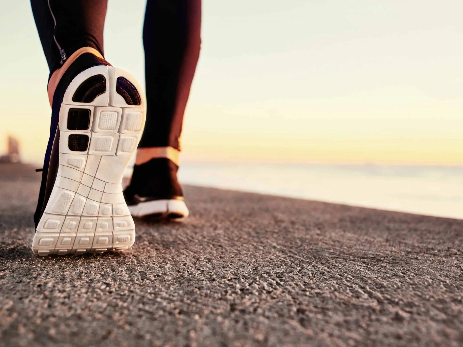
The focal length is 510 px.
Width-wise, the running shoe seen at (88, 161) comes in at 8.6 centimeters.
